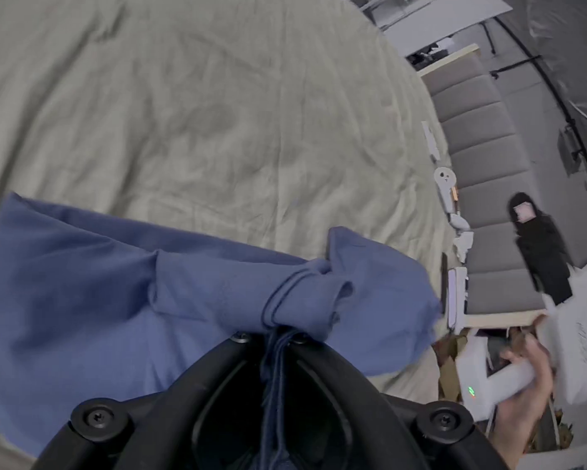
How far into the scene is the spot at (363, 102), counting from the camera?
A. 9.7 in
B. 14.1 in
B
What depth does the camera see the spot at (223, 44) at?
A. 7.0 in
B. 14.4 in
A
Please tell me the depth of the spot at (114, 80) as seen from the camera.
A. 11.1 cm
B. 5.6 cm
A
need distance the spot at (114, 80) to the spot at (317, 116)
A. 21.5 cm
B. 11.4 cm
A
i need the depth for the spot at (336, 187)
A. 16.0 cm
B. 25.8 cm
B
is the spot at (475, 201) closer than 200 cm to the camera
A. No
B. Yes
B
